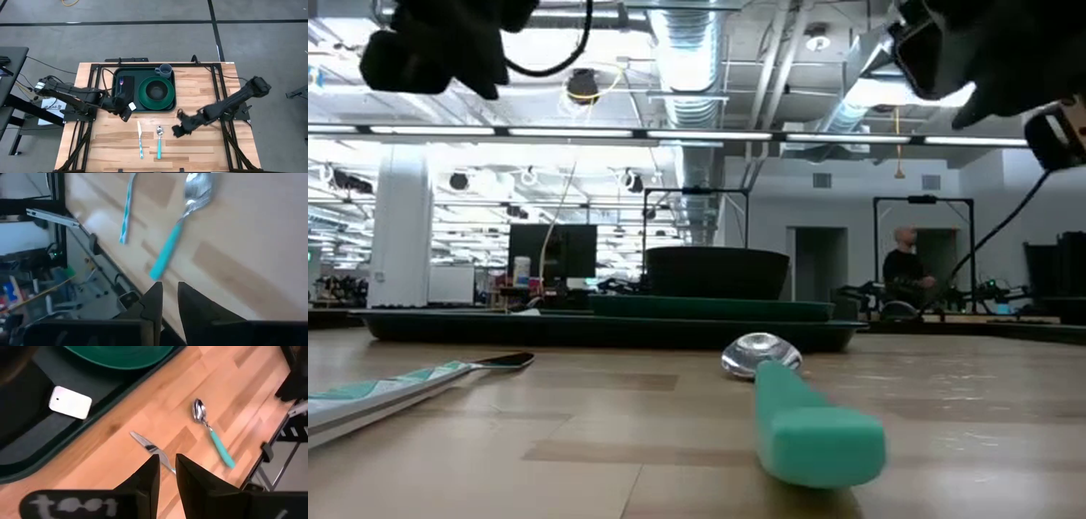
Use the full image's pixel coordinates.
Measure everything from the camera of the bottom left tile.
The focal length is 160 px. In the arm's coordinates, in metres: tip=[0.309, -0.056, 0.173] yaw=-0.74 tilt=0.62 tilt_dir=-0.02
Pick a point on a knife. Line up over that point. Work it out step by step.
Knife: at (149, 446)
Where the gripper would land: (111, 449)
Gap right in the picture ≈ 0.069 m
Gap up in the picture ≈ 0.003 m
Picture right, in the arm's axes = (cos(yaw), sin(yaw)) = (cos(-0.74), sin(-0.74)) = (0.738, -0.674)
Picture up, in the arm's axes = (-sin(yaw), cos(yaw)) = (0.674, 0.738)
Move = gap right × picture right + gap up × picture up = 0.069 × (0.738, -0.674) + 0.003 × (0.674, 0.738) = (0.053, -0.044) m
Target = tip + move = (0.309, -0.056) + (0.053, -0.044) = (0.362, -0.100) m
Distance to move = √(0.053² + (-0.044)²) = 0.069 m
Lined up already (within 0.02 m)? 0.069 ≥ 0.02, so no
